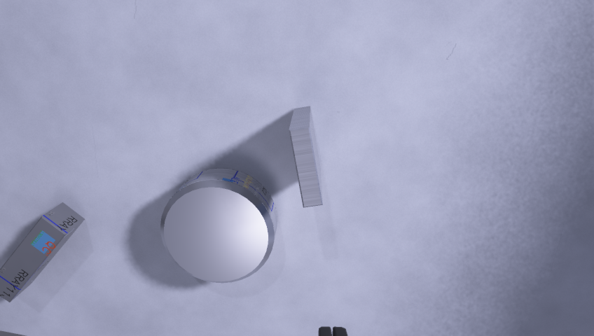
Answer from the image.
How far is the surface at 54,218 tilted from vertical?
0°
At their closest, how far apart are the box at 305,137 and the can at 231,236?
3.3 centimetres
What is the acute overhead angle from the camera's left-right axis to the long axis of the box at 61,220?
47°
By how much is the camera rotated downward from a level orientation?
72°
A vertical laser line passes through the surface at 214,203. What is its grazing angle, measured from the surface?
90°
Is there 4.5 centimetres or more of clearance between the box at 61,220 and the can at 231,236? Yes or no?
Yes
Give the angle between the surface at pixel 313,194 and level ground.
0°
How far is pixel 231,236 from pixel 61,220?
13.8 centimetres
